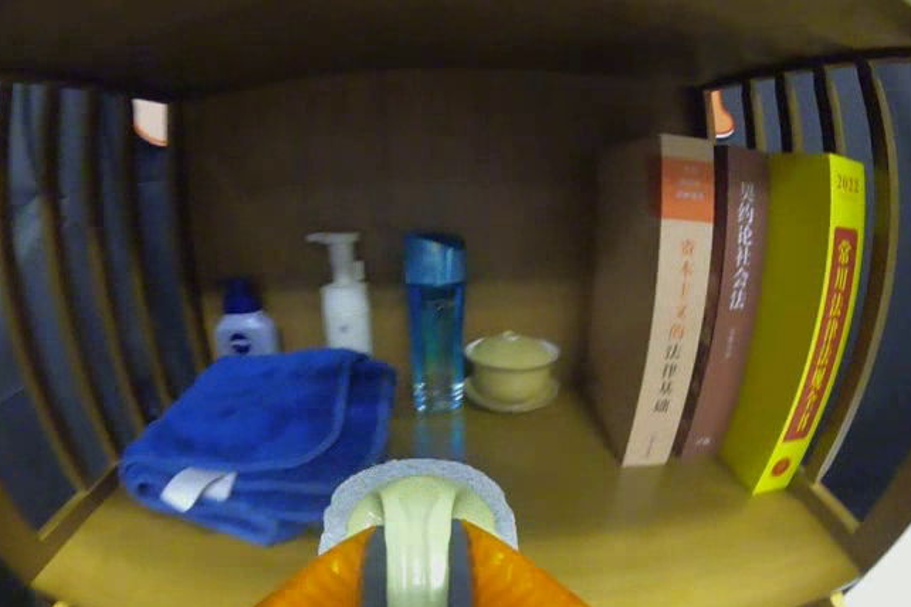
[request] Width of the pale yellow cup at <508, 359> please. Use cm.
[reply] 8.2cm.
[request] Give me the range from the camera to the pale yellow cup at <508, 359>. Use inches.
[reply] 16.2in.
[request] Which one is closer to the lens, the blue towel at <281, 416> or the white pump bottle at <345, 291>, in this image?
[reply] The blue towel.
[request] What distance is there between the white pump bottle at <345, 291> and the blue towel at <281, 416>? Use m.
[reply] 0.181m.
